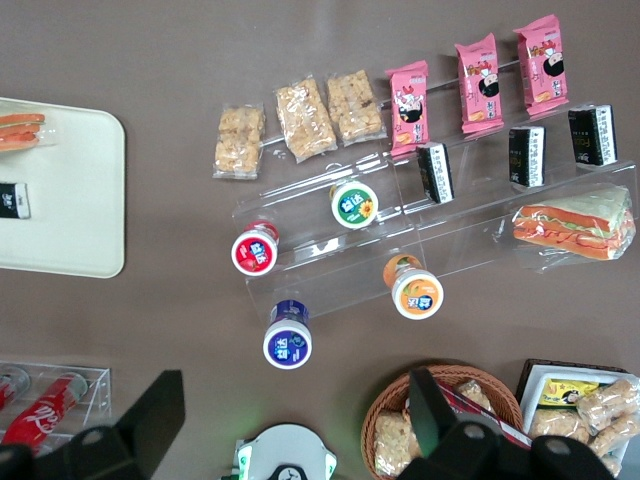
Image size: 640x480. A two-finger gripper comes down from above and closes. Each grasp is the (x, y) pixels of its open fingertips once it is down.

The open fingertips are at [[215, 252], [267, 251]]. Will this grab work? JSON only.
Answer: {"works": false, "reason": "finger_hits_object"}

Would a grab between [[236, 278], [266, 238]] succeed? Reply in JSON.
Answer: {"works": false, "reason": "finger_hits_object"}

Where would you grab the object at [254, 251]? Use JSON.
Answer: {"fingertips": [[230, 236], [283, 260]]}

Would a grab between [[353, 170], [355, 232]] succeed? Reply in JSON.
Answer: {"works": true}

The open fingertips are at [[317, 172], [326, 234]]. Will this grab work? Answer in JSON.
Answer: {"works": false, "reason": "slips"}

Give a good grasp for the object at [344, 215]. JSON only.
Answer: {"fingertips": [[329, 220], [375, 184]]}

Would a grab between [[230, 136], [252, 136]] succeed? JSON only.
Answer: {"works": false, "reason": "too_narrow"}

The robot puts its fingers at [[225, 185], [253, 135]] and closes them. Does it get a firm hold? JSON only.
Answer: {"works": false, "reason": "slips"}

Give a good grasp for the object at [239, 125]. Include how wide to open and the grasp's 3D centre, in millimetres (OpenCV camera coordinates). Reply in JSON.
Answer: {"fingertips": [[212, 138], [270, 145]], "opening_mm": 85, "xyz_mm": [-124, -147, 574]}

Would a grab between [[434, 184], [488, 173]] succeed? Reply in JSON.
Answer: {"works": false, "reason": "finger_hits_object"}

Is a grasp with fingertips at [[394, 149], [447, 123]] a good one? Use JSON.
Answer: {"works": false, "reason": "slips"}

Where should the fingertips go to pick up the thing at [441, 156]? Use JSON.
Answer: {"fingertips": [[405, 176], [460, 164]]}

